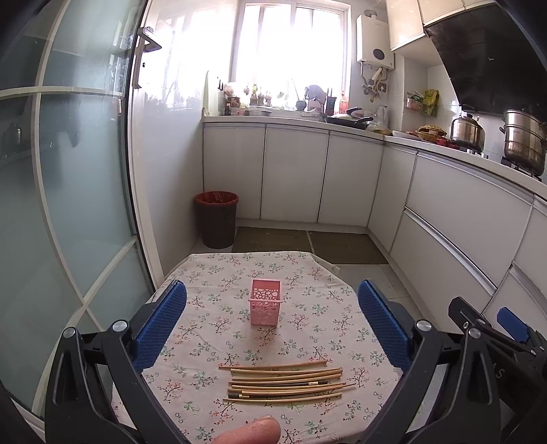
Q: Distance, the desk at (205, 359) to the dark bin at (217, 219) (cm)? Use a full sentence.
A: In the real scene, the desk at (205, 359) and the dark bin at (217, 219) are separated by 87.7 centimeters, point to point.
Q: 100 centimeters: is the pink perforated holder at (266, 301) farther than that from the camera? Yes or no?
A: no
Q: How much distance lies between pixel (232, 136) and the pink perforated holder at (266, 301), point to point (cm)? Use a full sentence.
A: The distance of pixel (232, 136) from the pink perforated holder at (266, 301) is about 109.4 centimeters.
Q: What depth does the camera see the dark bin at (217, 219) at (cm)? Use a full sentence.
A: The z-distance from the camera to the dark bin at (217, 219) is 118.0 centimeters.
